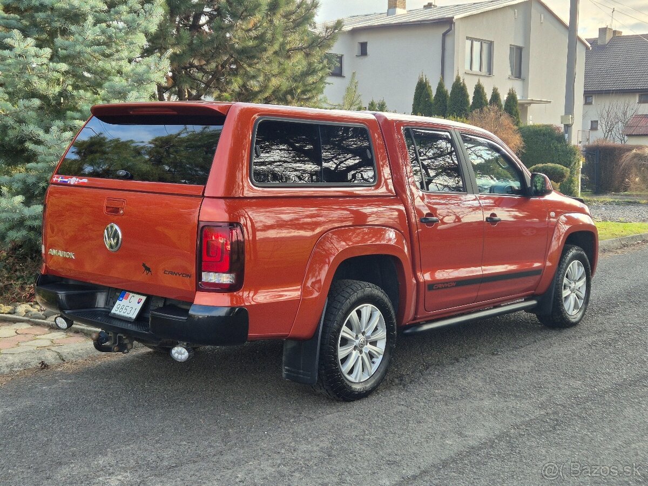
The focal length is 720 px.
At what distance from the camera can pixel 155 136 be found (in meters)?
4.49

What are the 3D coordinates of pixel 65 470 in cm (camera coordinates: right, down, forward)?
(-135, 118, 373)

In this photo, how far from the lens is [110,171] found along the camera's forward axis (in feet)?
15.1

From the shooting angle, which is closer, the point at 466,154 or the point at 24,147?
the point at 466,154

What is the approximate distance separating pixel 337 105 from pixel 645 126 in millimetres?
39900

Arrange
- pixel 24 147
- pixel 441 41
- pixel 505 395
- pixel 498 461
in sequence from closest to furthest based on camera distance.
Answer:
pixel 498 461
pixel 505 395
pixel 24 147
pixel 441 41

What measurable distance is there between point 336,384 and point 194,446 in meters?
1.05

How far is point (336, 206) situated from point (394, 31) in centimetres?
2779

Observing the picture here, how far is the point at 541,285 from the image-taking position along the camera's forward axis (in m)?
6.59

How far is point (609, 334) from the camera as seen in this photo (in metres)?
6.66

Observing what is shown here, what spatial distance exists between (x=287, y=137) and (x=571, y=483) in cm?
253

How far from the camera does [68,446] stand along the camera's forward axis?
403 centimetres

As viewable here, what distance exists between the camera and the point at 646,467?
382cm

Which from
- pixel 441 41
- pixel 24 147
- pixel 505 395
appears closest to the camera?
pixel 505 395

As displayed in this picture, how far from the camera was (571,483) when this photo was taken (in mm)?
3643

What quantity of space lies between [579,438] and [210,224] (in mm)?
2465

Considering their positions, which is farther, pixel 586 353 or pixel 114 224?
pixel 586 353

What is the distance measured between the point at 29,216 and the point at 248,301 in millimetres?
3797

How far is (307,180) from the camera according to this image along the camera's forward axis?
14.8 feet

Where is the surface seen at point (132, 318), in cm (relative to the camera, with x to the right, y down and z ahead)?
(-118, 46, 439)

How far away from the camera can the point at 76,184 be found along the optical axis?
473 cm

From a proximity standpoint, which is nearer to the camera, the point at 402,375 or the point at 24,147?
the point at 402,375

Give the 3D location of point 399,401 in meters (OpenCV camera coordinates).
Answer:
(0.51, 1.07, 4.84)
